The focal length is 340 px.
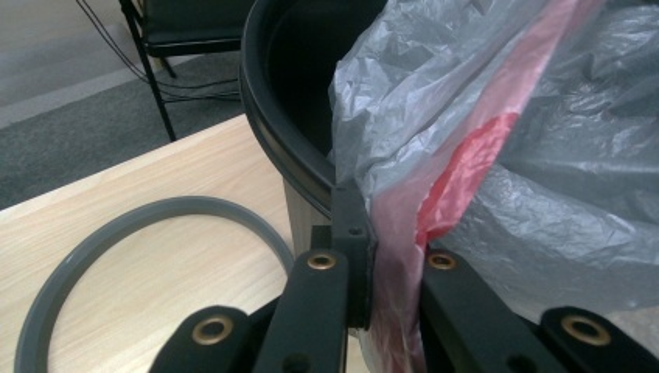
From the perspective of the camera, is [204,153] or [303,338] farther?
[204,153]

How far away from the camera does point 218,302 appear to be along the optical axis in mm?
347

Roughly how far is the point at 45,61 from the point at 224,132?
1567 mm

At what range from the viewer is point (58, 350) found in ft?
1.020

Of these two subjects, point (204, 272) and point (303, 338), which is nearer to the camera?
point (303, 338)

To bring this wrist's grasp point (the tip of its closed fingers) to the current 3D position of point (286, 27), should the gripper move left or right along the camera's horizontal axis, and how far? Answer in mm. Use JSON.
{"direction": "left", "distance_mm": 35}

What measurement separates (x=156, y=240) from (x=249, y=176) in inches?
5.20

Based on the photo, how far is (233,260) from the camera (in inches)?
14.74

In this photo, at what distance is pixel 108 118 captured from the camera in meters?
1.332

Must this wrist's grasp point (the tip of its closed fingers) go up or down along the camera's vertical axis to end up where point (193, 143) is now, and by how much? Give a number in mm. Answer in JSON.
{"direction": "up", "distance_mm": 66}

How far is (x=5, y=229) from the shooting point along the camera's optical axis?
1.213 ft

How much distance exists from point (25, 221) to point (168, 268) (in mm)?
176

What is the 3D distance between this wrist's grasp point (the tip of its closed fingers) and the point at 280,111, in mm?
52

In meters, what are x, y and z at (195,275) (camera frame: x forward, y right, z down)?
(0.361, -0.145, 0.096)

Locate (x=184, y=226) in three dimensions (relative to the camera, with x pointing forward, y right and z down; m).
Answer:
(0.392, -0.170, 0.046)

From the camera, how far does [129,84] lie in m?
1.448

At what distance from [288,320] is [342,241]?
27mm

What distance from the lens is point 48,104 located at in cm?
134.5

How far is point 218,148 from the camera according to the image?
46.1 centimetres

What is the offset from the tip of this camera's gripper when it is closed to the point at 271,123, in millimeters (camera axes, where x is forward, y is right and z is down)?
(18, -32, -32)

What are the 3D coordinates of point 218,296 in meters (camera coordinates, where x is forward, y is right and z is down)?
(0.351, -0.117, 0.114)

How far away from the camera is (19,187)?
1135mm

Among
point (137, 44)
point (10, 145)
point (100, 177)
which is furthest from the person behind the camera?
point (10, 145)

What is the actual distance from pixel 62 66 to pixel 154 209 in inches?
61.63

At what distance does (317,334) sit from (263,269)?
0.334 metres

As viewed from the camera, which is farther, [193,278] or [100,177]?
[100,177]

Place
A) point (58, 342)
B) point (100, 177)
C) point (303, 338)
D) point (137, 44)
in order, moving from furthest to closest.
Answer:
point (137, 44)
point (100, 177)
point (58, 342)
point (303, 338)
